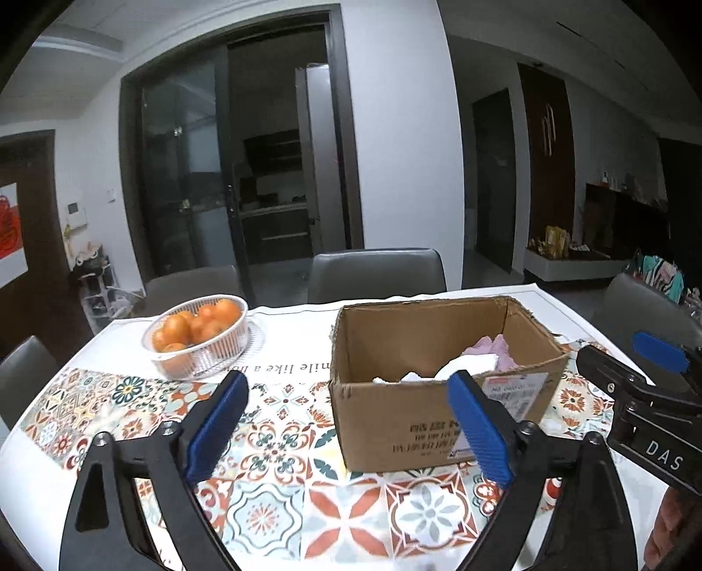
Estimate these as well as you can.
Is the spot at pixel (x=161, y=403) in excess of 25 cm from the lens?
yes

Is the spot at pixel (x=500, y=390) or the spot at pixel (x=244, y=466) the nearer one? Tell me briefly.
The spot at pixel (x=500, y=390), I think.

I'm trying to figure out how much farther back the spot at pixel (x=209, y=106) is than the spot at pixel (x=406, y=436). Any idea? Measure in centimetres. Answer in a sentence.
Depth difference is 94.8 cm.

In the actual world, the spot at pixel (x=161, y=403) is how far from the spot at pixel (x=244, y=466)? Measure in centimetres. Tell me briefly.
Straight line: 22.8 cm.

camera to the spot at pixel (x=314, y=456) distance pls
Measure in centimetres. Tell me briefly.
29.8 cm or so.

What distance separates the spot at pixel (x=500, y=390) from the spot at pixel (x=406, y=436)? Measure in centimetres. Answer in a sentence.
It comes to 9.7 cm.

So is the spot at pixel (x=224, y=236) further from the camera than 100 cm, would you say?
yes

What is the direct line distance between the spot at pixel (x=314, y=456) and the spot at pixel (x=224, y=236)? Measure in centimetres. Answer in a sentence.
It's about 156.5 cm.

